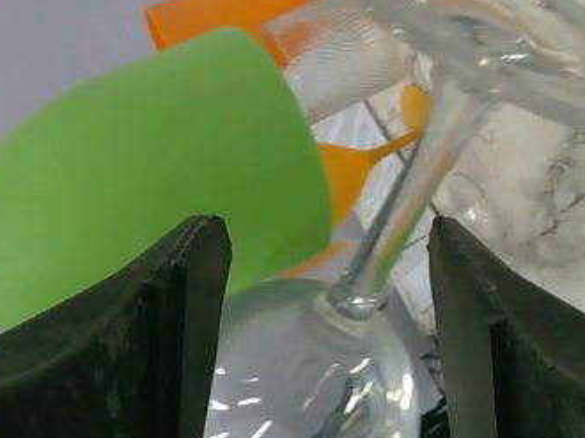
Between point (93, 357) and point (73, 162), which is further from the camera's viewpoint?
point (73, 162)

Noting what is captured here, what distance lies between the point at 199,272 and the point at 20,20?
933 mm

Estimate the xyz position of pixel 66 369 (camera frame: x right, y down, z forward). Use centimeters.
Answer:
(-2.3, 1.5, 7.5)

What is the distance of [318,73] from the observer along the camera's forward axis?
16.46 inches

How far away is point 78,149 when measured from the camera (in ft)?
0.648

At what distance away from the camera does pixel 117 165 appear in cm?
19.7

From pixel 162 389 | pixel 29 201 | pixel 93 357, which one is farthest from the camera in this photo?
pixel 29 201

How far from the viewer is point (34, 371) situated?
74 mm

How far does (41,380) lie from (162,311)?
33mm

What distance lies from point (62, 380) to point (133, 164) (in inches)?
5.18

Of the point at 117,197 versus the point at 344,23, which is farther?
the point at 344,23

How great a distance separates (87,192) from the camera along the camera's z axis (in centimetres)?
19.5

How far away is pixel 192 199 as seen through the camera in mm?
201

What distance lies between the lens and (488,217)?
0.519 meters

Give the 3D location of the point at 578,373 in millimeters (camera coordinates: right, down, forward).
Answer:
(28, 15, 66)

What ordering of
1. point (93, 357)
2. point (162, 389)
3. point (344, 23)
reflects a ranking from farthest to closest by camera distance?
point (344, 23) > point (162, 389) > point (93, 357)

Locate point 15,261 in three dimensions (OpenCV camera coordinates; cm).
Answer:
(-7.4, 1.1, 19.4)

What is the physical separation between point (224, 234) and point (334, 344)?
40 mm

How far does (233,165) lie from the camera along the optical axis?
0.204 metres

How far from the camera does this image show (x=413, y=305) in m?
0.829

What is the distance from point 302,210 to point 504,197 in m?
0.305

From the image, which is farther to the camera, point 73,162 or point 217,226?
point 73,162

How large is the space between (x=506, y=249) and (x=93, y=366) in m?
0.477
